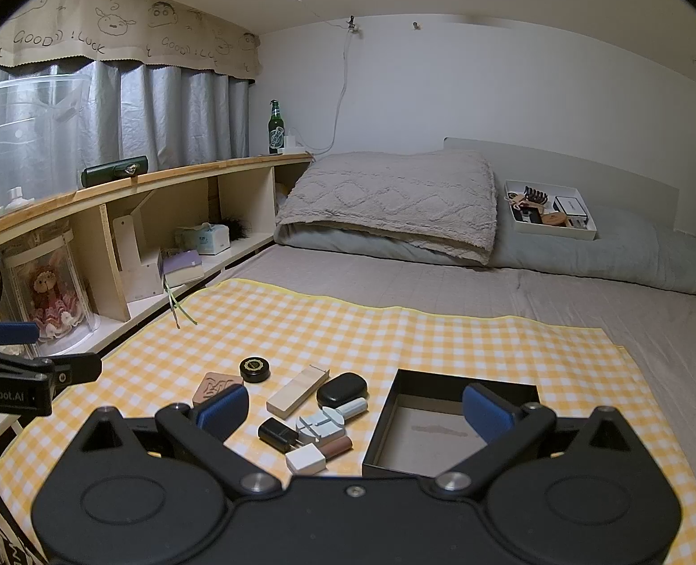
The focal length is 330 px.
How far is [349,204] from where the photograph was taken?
1.049 m

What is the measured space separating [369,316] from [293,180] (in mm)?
862

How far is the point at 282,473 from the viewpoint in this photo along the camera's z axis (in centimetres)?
34.9

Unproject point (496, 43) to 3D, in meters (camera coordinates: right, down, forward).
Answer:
(0.599, -1.010, 1.016)

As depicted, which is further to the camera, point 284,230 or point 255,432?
point 284,230

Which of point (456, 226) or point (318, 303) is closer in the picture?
point (318, 303)

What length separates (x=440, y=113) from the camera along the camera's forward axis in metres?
1.209

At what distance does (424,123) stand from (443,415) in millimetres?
1187

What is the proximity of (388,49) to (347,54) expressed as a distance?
7.00 inches

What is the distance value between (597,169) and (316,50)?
52.10 inches

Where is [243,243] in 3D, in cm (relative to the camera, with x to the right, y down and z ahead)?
(-35.9, -13.8, 110.2)

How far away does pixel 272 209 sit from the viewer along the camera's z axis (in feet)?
3.867

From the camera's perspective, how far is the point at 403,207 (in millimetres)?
1015

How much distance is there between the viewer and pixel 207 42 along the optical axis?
0.992 m

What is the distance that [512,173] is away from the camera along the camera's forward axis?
1181mm

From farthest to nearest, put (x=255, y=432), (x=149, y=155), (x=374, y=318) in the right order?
(x=149, y=155) → (x=374, y=318) → (x=255, y=432)

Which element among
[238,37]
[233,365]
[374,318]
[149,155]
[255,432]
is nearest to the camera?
[255,432]

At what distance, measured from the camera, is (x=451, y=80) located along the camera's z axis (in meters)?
1.140

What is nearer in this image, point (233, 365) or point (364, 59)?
point (233, 365)

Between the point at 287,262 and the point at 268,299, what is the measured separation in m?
0.261

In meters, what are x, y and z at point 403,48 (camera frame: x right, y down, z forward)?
(0.221, -0.997, 1.136)

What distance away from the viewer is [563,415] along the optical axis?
409 mm

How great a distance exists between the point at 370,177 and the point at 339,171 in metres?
0.118
